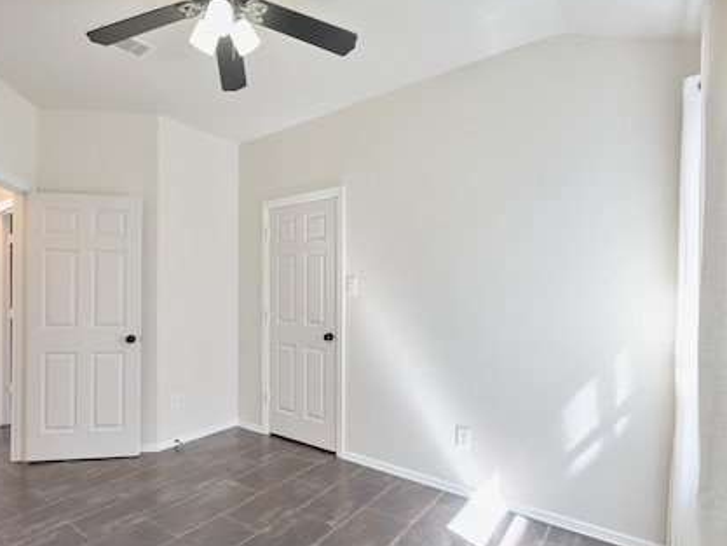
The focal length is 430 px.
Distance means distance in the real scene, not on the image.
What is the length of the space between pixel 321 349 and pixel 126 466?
1682 millimetres

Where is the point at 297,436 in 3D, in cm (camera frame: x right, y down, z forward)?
(-58, 139, 350)

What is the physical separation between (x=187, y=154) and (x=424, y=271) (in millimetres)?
2243

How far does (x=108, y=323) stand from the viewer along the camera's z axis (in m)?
3.07

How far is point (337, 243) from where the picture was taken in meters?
3.33

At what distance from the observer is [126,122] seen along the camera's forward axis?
3.24 m

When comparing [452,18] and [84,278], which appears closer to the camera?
[452,18]

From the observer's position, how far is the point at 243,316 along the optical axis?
3914 mm

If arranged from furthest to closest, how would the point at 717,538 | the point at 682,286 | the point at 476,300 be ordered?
the point at 476,300 → the point at 682,286 → the point at 717,538

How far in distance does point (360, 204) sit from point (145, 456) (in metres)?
2.54

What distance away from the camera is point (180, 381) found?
3.40 metres

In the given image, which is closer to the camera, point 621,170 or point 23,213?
point 621,170

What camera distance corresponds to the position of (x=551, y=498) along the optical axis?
2.48m

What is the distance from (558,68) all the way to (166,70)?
2.32 m

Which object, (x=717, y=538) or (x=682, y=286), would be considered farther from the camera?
(x=682, y=286)

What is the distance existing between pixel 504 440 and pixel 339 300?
1.45m

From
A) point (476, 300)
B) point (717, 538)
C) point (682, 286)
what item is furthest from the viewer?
point (476, 300)

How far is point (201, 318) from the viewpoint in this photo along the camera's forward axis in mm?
3627

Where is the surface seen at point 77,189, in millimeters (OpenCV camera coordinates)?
(-2252, -650, 3119)

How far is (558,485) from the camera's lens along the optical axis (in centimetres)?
247

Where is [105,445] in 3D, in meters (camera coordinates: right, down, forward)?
(-1.98, 1.32, 2.97)

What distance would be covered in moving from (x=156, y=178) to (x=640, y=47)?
3183 mm

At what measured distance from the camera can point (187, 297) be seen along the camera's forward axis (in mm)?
3508
